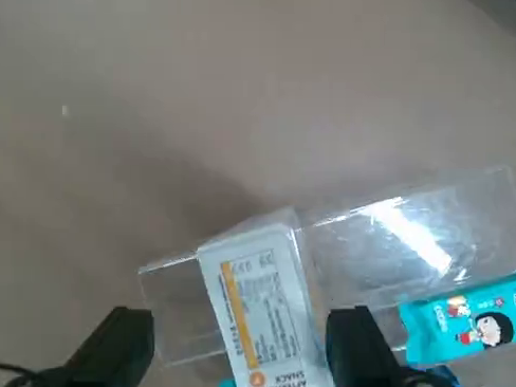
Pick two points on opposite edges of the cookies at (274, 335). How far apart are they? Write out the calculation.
Physical size ≈ 3.3 cm
Edges: (225, 347), (314, 326)
Apparent size = √((314 - 225)² + (347 - 326)²) = 91 px
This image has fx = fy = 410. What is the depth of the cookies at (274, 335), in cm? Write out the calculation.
Distance = focal length × physical size / apparent size = 410 × 3.3 / 91 = 14.9 cm
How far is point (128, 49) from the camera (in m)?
0.463
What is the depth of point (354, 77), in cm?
44.7
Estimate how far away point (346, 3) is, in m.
0.447
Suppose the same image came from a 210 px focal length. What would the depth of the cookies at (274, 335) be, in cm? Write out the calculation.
Distance = focal length × physical size / apparent size = 210 × 3.3 / 91 = 7.6 cm
